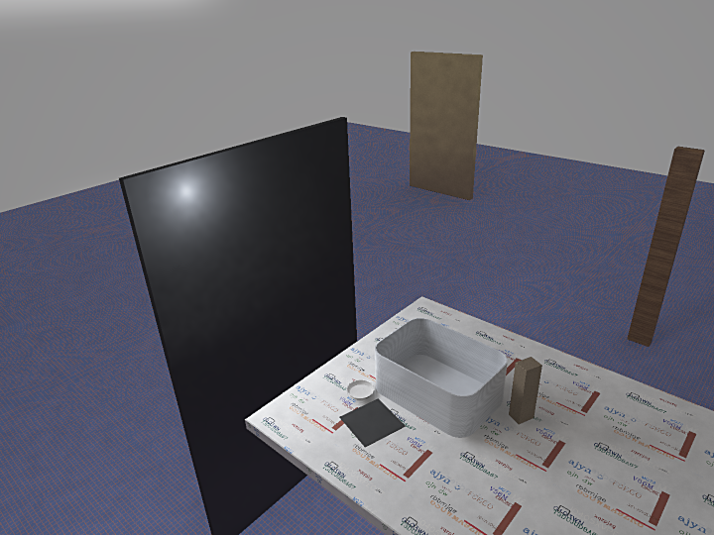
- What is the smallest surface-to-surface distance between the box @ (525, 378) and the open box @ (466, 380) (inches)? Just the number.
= 1.1
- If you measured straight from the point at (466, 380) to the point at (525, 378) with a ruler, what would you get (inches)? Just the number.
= 8.1
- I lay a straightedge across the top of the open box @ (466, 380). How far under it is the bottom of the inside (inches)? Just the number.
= 4.3
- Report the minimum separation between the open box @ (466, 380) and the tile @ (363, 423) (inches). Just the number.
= 0.6
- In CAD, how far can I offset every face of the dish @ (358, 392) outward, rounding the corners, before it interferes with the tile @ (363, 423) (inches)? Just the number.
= 0.5
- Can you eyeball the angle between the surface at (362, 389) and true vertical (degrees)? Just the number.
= 88
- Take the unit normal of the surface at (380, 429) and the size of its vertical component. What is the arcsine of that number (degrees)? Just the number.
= 90
